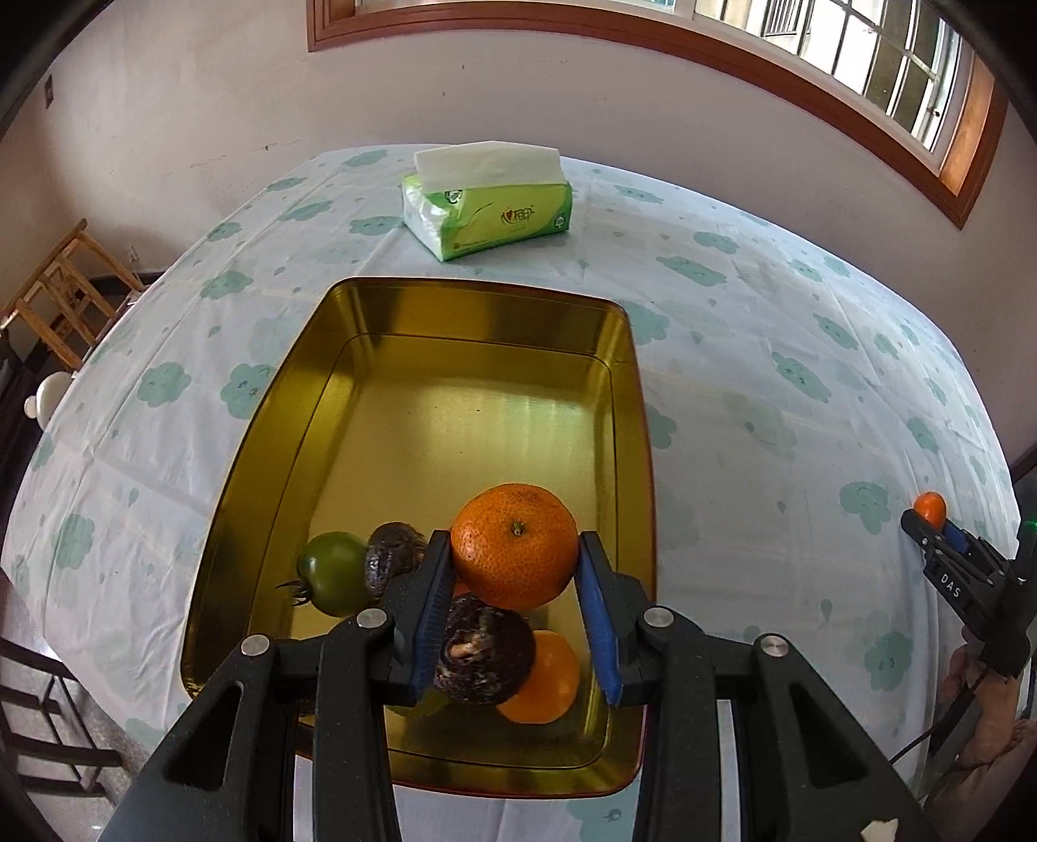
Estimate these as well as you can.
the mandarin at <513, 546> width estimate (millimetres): 35
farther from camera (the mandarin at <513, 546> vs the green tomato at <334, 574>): green tomato
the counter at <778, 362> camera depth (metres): 0.278
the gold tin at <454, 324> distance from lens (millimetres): 239
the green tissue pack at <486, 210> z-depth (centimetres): 28.3
